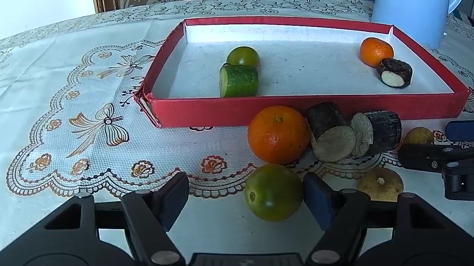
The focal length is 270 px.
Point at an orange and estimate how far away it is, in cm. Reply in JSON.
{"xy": [278, 133], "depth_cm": 17.9}
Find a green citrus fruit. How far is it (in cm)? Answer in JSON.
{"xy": [274, 189], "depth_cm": 14.2}
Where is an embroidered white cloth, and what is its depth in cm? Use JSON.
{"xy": [51, 122], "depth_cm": 22.6}
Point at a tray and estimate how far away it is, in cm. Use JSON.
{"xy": [310, 63], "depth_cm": 31.7}
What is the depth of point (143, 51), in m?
0.351
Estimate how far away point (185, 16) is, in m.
0.477
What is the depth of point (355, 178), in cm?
18.0
